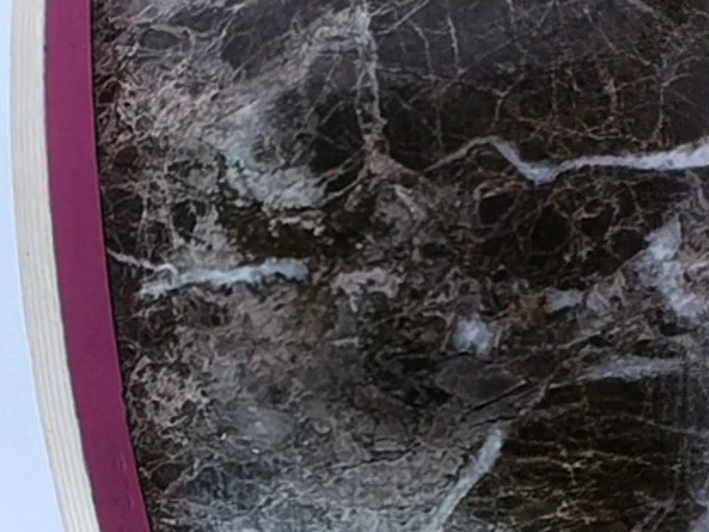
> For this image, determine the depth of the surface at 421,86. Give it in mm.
approximately 121 millimeters
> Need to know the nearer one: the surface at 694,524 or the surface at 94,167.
the surface at 694,524
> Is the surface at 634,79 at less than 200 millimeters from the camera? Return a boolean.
true
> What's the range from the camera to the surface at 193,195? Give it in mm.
approximately 139 millimeters
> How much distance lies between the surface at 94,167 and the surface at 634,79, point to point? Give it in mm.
approximately 134 millimeters
